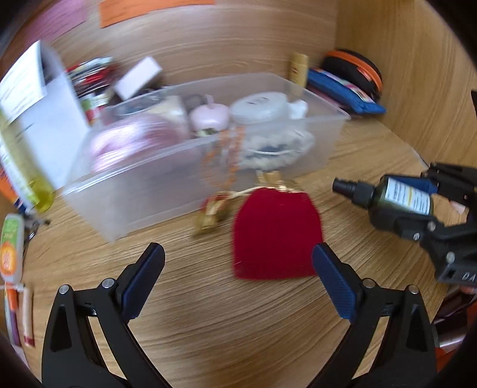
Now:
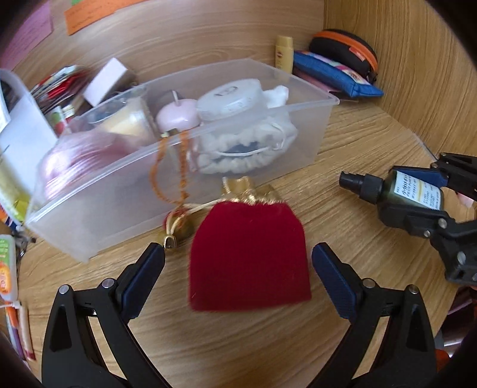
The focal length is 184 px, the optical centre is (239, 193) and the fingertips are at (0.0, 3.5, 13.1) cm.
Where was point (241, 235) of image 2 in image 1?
[276, 214]
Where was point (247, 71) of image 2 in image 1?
[269, 84]
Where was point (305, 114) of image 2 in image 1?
[320, 125]
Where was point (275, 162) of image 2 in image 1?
[296, 163]
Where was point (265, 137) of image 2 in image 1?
[292, 141]
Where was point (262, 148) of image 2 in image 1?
[288, 150]
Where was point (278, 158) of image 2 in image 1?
[299, 159]
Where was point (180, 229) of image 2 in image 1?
[220, 211]
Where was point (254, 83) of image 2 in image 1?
[281, 97]
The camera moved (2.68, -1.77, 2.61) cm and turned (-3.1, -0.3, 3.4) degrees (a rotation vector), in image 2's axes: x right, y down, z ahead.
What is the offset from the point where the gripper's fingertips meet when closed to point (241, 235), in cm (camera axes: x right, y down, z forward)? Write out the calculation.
In image 1: (276, 214)
Lens distortion: small
Corrected for the turn = (276, 214) rotated by (3.1, 0.3, -3.4) degrees = (278, 202)
Disparity in x = 278 - 241 = 37 px
Pixels from centre = 278 - 239 = 39 px
Depth = (focal length * move right - pixels from centre * move ahead) / disparity = (184 * 2.68 - 39 * 2.61) / 37 = (493.12 - 101.79) / 37 = 391.33 / 37 = 10.6 cm
Right of the camera = (x - centre x) * depth / focal length = (241 - 239) * 10.6 / 184 = 0.1 cm
Down from the camera = (y - centre y) * depth / focal length = (235 - 193) * 10.6 / 184 = 2.4 cm
Offset = (right, down, depth) - fingertips = (0.1, 2.4, 10.6) - (0.0, 3.5, 13.1) = (0.1, -1.1, -2.5) cm
Is that point where the fingertips would close? maybe
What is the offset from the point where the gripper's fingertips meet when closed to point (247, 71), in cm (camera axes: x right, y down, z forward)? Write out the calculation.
In image 1: (269, 84)
Lens distortion: too large to triangulate
Depth: about 20.9 cm
Right of the camera: about 1.2 cm
Down from the camera: about -16.5 cm
Offset = (right, down, depth) - fingertips = (1.2, -16.5, 20.9) - (0.0, 3.5, 13.1) = (1.2, -20.0, 7.8) cm
Is that point where the fingertips would close? no
